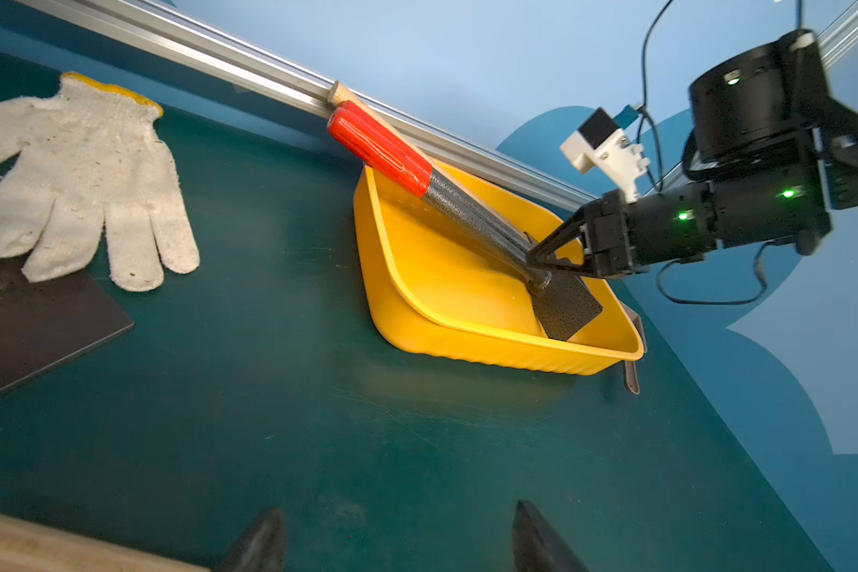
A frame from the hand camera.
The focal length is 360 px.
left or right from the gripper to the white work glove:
left
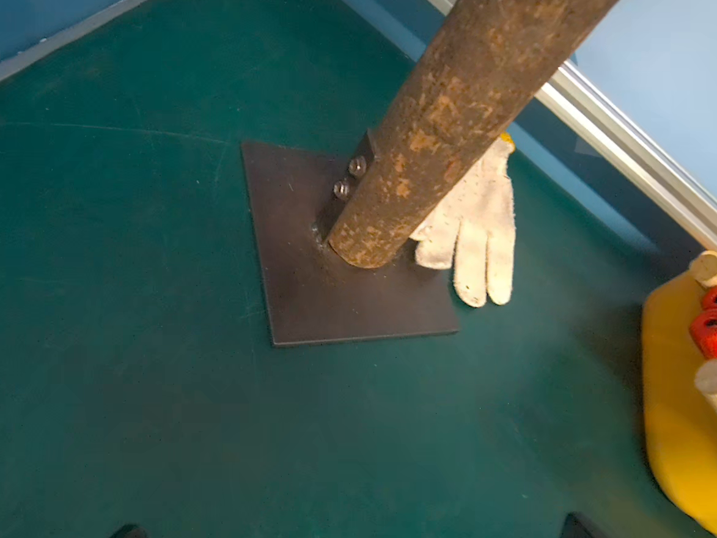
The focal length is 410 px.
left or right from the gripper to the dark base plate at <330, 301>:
left
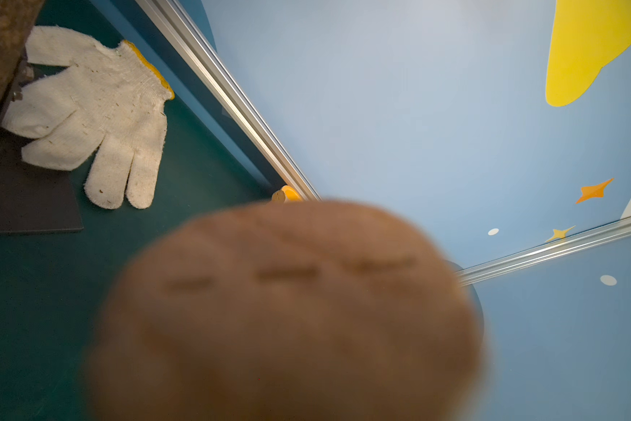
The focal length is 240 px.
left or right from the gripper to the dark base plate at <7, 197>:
left
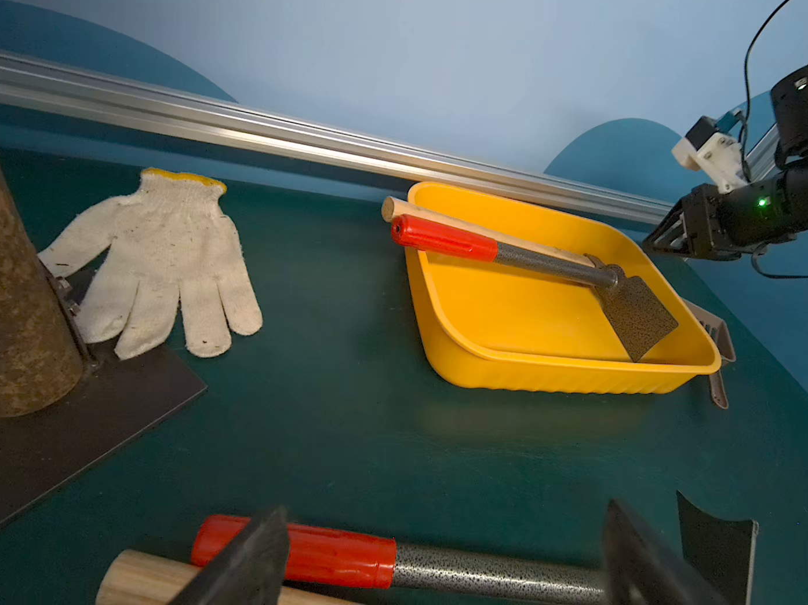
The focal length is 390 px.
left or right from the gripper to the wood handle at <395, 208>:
left
